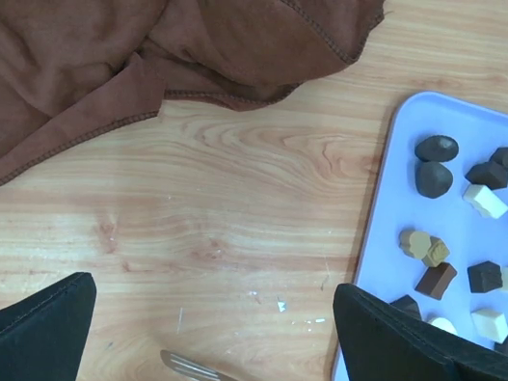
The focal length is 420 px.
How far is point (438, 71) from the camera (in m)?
0.390
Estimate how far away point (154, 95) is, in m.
0.312
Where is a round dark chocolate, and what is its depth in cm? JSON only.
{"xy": [438, 149], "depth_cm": 37.2}
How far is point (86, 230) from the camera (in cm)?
34.6
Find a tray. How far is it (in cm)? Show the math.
Position in the image: (481, 238)
Edge pixels: (445, 315), (499, 113)
Span in pixels = sqrt((499 - 445)^2 + (315 - 113)^2) = 209 px
True span ≈ 20.3 cm
Depth = focal length * true span / span in pixels = 420 * 20.3 / 209 = 40.8 cm
